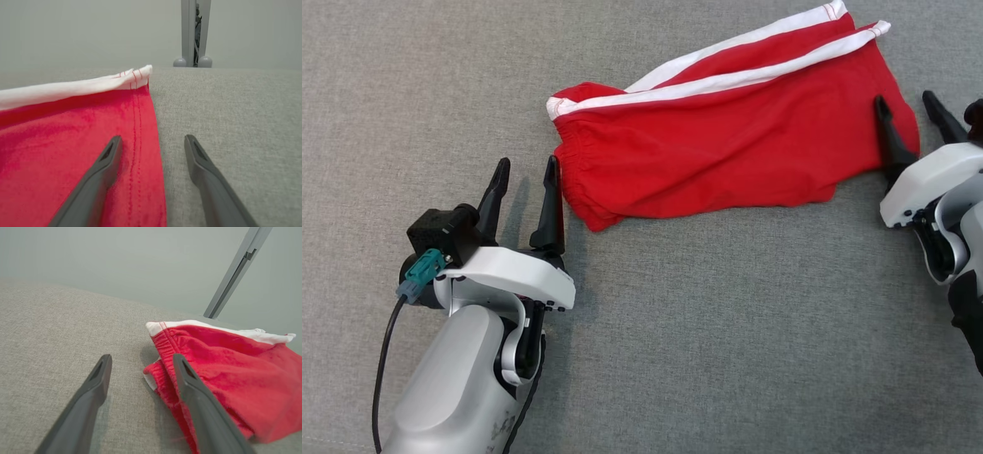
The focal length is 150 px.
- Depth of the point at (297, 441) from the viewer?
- 14.6 centimetres
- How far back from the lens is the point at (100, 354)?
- 17.2 centimetres
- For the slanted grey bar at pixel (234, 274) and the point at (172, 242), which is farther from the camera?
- The slanted grey bar at pixel (234, 274)
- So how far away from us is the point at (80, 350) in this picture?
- 17.0 centimetres
